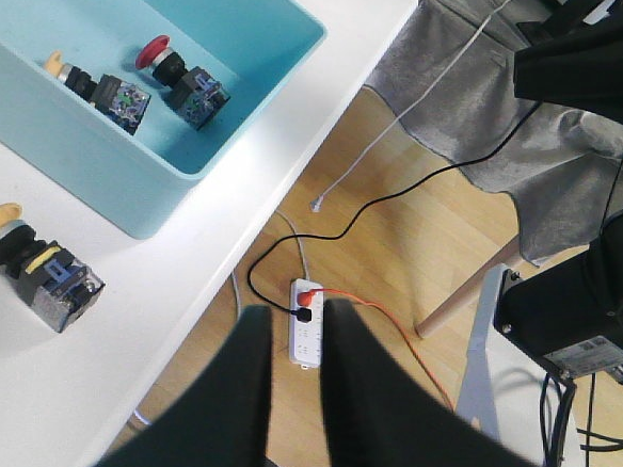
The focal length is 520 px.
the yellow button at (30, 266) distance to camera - 30.2 cm
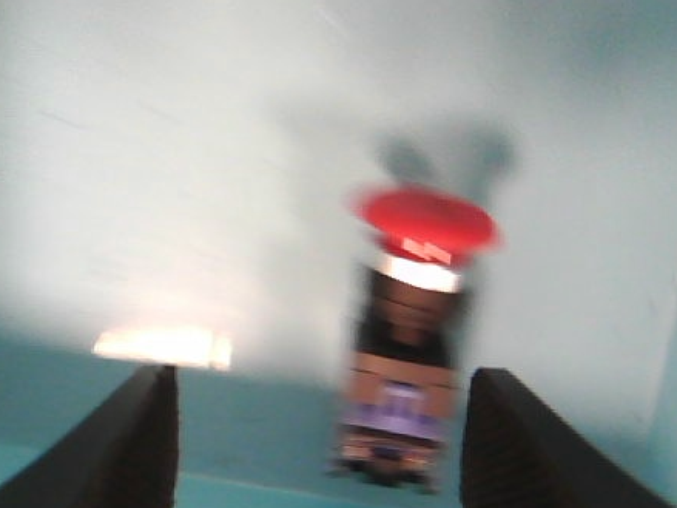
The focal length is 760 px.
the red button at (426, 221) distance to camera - 19.3 cm
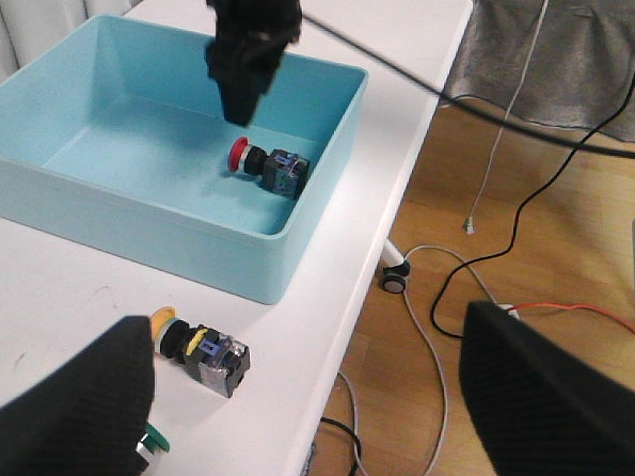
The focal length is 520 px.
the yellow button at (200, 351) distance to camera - 37.9 cm
